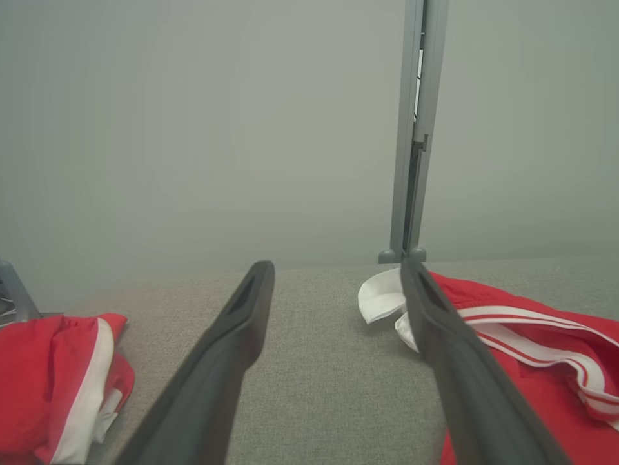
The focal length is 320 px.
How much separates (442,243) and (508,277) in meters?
0.35

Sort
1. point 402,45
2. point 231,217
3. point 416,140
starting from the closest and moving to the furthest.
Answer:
1. point 402,45
2. point 416,140
3. point 231,217

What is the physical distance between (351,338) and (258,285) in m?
0.25

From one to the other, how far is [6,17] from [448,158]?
2.788 ft

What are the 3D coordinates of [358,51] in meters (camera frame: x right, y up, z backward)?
(0.089, 0.324, -0.572)

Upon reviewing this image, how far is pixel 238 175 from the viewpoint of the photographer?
0.69 meters

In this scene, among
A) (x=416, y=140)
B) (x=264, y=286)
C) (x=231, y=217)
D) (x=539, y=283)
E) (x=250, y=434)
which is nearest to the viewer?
(x=264, y=286)

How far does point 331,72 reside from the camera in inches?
23.25

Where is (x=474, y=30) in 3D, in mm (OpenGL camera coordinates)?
(295, 364, -547)

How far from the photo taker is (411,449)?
0.21 meters

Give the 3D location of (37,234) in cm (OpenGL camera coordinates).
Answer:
(-63.1, -0.4, -78.5)

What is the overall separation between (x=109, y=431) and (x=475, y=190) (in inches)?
28.29

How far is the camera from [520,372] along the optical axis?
0.24 m

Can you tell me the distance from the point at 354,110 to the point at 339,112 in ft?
0.10

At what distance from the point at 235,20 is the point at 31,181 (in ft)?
1.81

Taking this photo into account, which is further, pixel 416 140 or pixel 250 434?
pixel 416 140

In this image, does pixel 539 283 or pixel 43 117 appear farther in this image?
pixel 43 117

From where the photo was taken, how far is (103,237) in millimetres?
778

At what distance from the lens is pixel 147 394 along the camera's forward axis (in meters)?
0.28

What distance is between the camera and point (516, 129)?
1.999 feet

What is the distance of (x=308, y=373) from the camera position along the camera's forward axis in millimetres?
281

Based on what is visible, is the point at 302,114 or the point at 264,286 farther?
the point at 302,114

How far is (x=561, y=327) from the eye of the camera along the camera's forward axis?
0.769 feet
